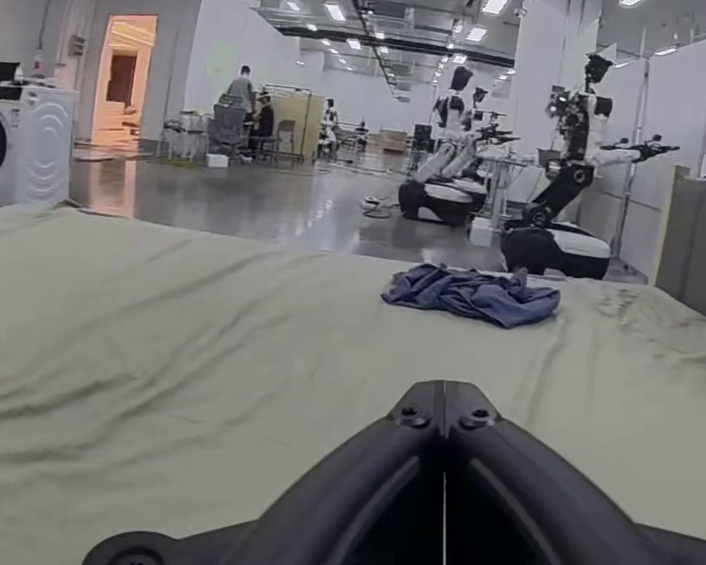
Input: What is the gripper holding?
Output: The gripper is closed and isn't holding anything.
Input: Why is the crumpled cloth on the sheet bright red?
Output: The crumpled cloth isn't red; it is blue.
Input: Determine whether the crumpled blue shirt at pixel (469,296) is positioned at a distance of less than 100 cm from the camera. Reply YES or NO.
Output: YES.
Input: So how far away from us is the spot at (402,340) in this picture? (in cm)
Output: 71.1 cm.
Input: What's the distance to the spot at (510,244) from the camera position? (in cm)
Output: 259.8 cm.
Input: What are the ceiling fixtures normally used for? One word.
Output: Lighting
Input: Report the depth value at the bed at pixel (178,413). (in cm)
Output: 46.1 cm.
